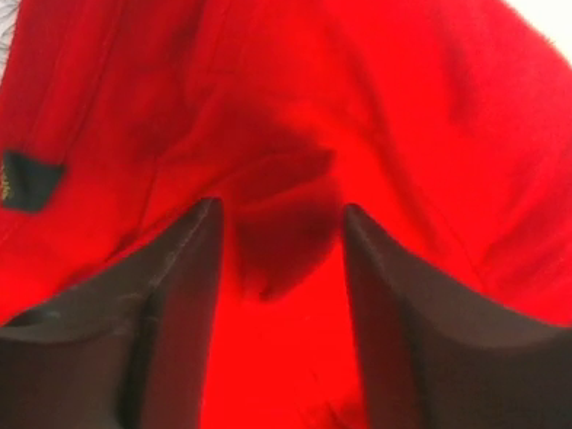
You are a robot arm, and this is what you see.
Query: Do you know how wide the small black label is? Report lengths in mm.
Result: 13 millimetres
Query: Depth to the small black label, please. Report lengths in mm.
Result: 152 millimetres
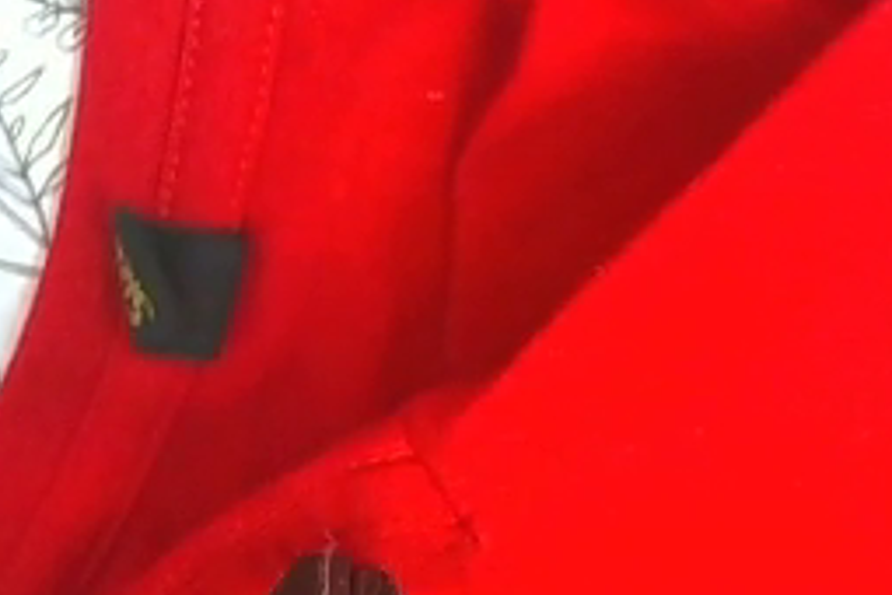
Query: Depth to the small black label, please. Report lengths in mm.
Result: 163 millimetres
